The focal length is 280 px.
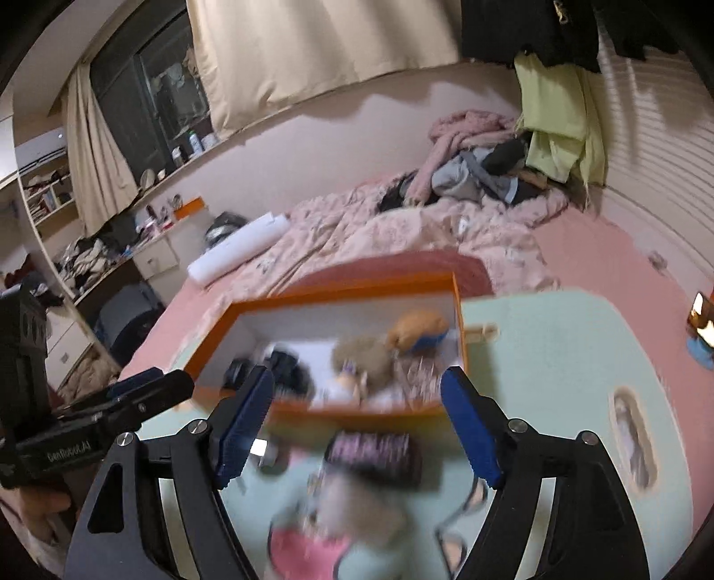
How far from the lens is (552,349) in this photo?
7.47 inches

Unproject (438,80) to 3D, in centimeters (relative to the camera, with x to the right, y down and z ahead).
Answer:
(35.6, -93.2, 85.6)

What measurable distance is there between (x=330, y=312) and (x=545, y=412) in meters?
0.206

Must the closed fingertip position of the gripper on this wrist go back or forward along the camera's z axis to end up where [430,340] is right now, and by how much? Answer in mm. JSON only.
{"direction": "forward", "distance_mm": 90}

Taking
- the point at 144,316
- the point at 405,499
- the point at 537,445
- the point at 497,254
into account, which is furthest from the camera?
the point at 144,316

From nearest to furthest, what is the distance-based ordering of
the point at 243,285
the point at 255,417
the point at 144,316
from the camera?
the point at 255,417 → the point at 243,285 → the point at 144,316

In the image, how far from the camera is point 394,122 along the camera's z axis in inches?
39.95

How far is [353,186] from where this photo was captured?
3.987ft

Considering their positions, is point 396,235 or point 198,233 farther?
point 198,233

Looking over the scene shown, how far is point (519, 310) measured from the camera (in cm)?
23.7

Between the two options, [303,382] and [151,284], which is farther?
[151,284]

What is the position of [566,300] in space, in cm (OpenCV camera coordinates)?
(21.6, 0.0, 22.1)

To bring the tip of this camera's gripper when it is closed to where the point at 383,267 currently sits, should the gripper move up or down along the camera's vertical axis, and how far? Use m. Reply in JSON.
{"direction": "up", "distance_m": 0.077}

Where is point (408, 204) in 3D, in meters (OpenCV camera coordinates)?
(0.176, -0.310, 0.852)

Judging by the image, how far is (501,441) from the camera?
6.6cm

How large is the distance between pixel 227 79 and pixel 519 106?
4.506 ft

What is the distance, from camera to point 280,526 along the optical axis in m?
0.140

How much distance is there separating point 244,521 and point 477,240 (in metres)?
0.555

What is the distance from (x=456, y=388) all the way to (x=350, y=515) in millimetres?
85

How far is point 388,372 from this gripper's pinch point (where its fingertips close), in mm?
105

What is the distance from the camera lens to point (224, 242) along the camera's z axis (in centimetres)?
113.6

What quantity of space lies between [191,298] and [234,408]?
1153mm

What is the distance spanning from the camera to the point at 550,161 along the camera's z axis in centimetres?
66.4

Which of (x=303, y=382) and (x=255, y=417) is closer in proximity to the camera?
(x=255, y=417)

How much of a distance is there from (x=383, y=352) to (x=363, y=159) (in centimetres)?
112.9

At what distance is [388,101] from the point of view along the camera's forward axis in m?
0.958

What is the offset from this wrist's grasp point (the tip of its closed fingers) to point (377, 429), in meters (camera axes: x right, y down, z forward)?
(0.012, 0.041, 0.022)
